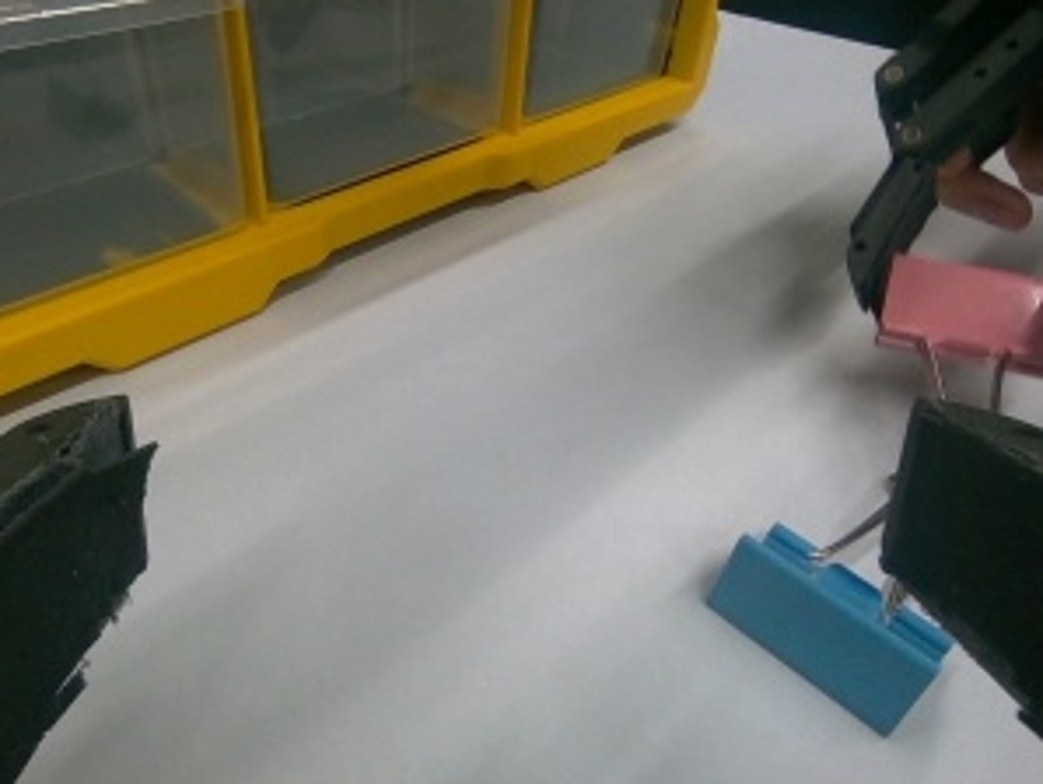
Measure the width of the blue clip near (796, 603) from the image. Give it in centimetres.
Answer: 2.3 cm
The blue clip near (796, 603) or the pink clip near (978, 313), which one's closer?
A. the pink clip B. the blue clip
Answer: B
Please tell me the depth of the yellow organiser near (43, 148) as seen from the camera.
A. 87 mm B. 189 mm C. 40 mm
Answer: B
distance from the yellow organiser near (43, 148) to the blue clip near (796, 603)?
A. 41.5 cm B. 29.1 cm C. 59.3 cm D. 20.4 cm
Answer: D
